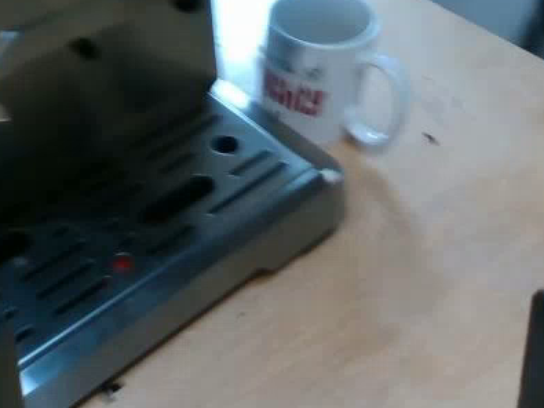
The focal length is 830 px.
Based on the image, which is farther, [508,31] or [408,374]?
[508,31]

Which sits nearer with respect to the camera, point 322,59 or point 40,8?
point 40,8

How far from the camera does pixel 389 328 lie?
20.36 inches

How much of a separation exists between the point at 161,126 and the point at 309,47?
113 millimetres

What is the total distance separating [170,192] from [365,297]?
0.141 m

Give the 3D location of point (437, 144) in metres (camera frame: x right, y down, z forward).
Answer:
(0.127, -0.046, 0.646)

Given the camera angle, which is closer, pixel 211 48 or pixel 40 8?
pixel 40 8

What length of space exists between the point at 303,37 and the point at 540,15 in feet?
2.164

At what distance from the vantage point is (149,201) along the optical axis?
49.8 cm

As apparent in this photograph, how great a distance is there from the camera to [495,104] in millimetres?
688

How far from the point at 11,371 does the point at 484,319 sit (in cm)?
44.9

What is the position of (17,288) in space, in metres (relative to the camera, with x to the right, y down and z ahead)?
(-0.136, 0.045, 0.445)

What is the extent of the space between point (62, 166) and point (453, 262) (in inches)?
10.32

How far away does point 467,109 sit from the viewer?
0.679m

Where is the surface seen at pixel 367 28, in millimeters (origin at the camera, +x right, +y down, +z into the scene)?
(69, -127, 603)

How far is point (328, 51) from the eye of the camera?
56.4cm

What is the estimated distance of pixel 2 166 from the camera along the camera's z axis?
1.569 feet

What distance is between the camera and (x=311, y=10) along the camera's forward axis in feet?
2.053

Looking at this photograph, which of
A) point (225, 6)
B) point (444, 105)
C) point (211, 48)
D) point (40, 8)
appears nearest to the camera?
point (40, 8)

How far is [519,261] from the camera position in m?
0.567

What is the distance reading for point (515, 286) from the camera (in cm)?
55.1

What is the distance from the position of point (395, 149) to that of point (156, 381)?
0.268 meters

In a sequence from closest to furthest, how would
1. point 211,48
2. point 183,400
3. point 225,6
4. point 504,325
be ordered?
point 183,400, point 504,325, point 211,48, point 225,6
